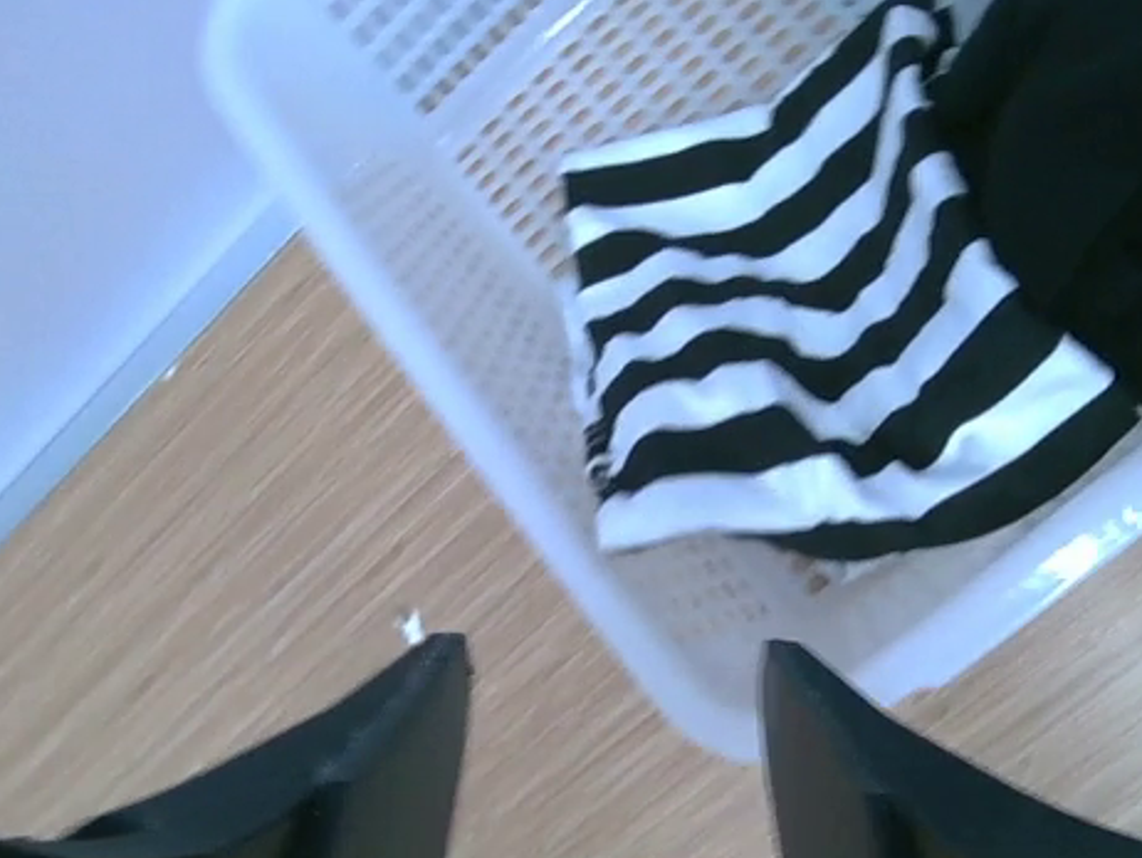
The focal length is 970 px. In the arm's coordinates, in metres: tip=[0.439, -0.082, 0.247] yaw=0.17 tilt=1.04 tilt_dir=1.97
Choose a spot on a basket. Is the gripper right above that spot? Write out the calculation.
Basket: at (411, 92)
Where the gripper would land: (834, 672)
Offset right in the image ≈ -0.167 m
Offset up in the image ≈ 0.244 m
Image right, in the arm's axes = (cos(yaw), sin(yaw)) = (cos(0.17), sin(0.17)) = (0.986, 0.169)
Image up, in the arm's axes = (-sin(yaw), cos(yaw)) = (-0.169, 0.986)
Move = offset right * image right + offset up * image up = -0.167 * (0.986, 0.169) + 0.244 * (-0.169, 0.986) = (-0.206, 0.212) m
Goal = tip + move = (0.439, -0.082) + (-0.206, 0.212) = (0.233, 0.130) m
Length of the move = sqrt((-0.206)^2 + 0.212^2) = 0.296 m
Lined up (within 0.02 m)? 0.296 >= 0.02, so no
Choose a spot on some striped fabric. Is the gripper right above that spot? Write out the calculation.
Striped fabric: at (816, 374)
Where the gripper would land: (834, 672)
Offset right in the image ≈ 0.006 m
Offset up in the image ≈ 0.094 m
Image right, in the arm's axes = (cos(yaw), sin(yaw)) = (cos(0.17), sin(0.17)) = (0.986, 0.169)
Image up, in the arm's axes = (-sin(yaw), cos(yaw)) = (-0.169, 0.986)
Move = offset right * image right + offset up * image up = 0.006 * (0.986, 0.169) + 0.094 * (-0.169, 0.986) = (-0.010, 0.094) m
Goal = tip + move = (0.439, -0.082) + (-0.010, 0.094) = (0.429, 0.012) m
Length of the move = sqrt((-0.010)^2 + 0.094^2) = 0.095 m
Lined up (within 0.02 m)? 0.095 >= 0.02, so no
